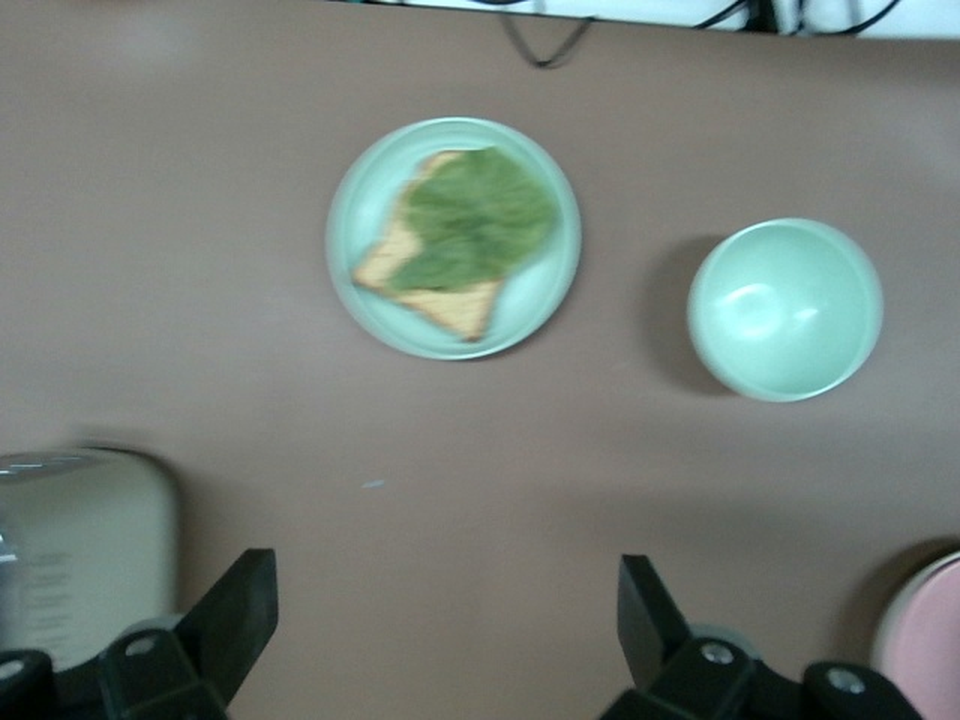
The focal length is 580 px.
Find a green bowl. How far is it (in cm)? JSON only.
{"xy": [786, 308], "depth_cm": 47.2}
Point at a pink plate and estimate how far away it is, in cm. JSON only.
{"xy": [924, 636], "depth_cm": 45.5}
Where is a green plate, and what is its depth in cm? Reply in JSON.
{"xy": [357, 225], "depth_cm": 48.5}
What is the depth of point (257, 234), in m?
0.51
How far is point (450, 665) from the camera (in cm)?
49.2
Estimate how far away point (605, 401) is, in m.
0.49
